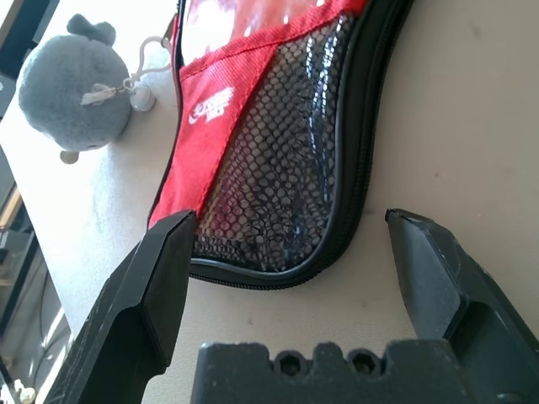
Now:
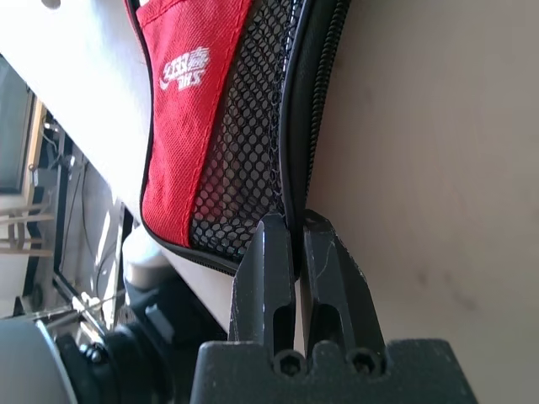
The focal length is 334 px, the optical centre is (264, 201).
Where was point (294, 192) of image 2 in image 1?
moved
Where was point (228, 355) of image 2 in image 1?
on the gripper
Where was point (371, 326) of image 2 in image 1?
on the gripper
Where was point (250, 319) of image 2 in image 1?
on the gripper
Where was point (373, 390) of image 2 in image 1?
on the gripper
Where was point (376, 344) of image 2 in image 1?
on the gripper
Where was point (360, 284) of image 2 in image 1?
on the gripper
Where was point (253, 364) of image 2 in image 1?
on the gripper
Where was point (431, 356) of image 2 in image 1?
on the gripper
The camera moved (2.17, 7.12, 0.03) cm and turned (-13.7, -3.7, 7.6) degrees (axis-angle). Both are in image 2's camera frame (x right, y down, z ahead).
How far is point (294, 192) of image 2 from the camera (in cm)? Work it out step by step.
Match in image 1: it moved, so can't triangulate
Depth by eye ~ 11.8 cm
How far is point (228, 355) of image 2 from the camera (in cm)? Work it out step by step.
Match in image 1: it moves with the camera, so can't triangulate
Depth by eye ~ 6.1 cm
